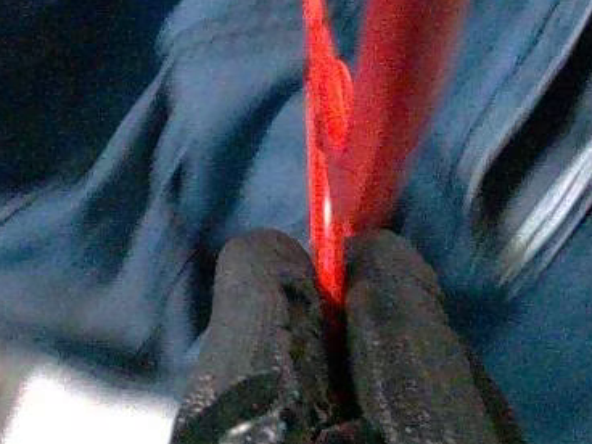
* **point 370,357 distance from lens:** 6.7 centimetres.
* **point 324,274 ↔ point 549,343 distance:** 10.5 centimetres.
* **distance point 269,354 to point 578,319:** 12.3 centimetres.
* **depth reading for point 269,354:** 6.5 centimetres.
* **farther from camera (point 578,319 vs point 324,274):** Point 578,319.
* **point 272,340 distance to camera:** 6.7 centimetres.
